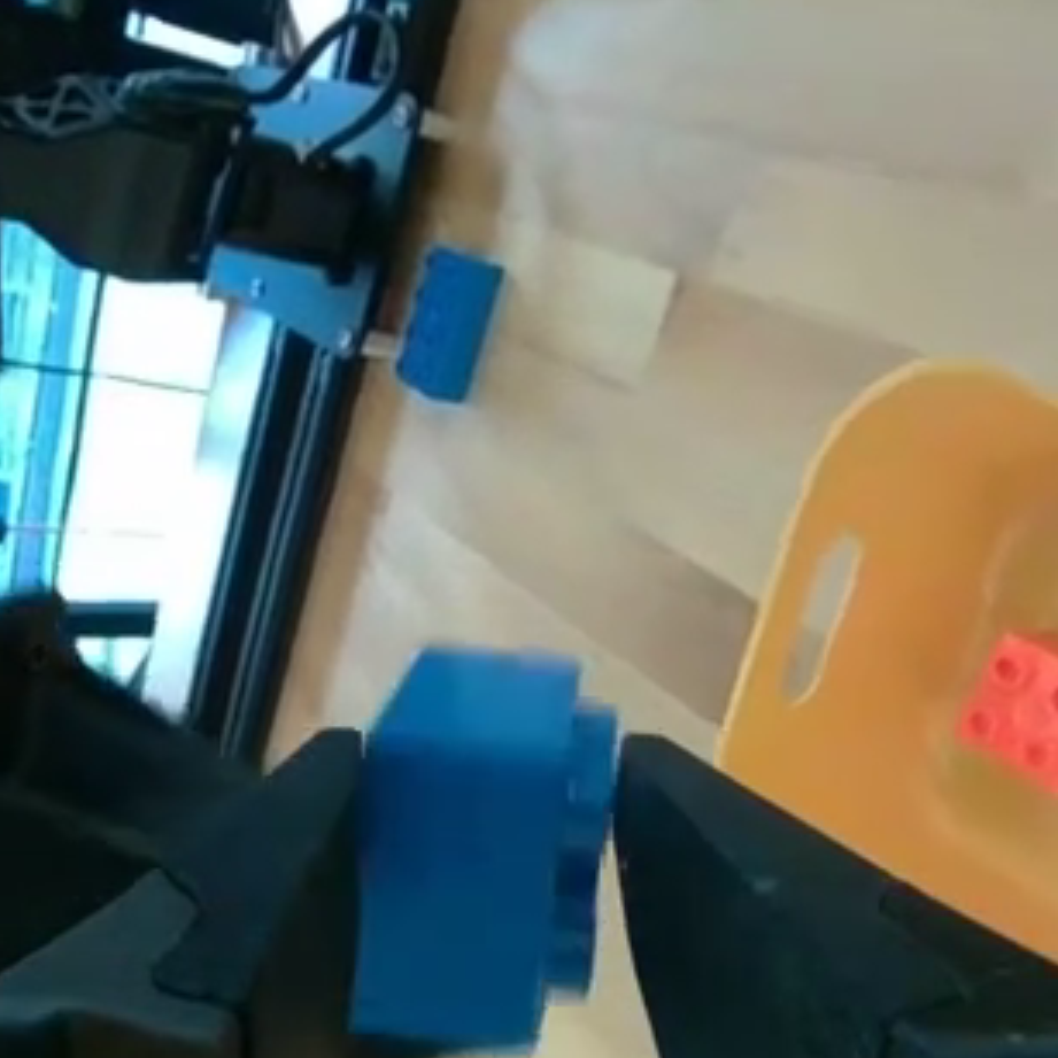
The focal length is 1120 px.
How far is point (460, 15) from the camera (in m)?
0.536
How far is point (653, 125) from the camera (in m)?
0.430
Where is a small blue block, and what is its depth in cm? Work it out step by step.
Position in the image: (463, 284)
Opposite edges: (428, 393), (468, 258)
Size in the image = sqrt((468 - 428)**2 + (393 - 258)**2) = 141 px
True size ~ 6.3 cm
Depth = focal length * true size / size in the image = 1120 * 6.3 / 141 = 50.0 cm
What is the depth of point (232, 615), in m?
0.703
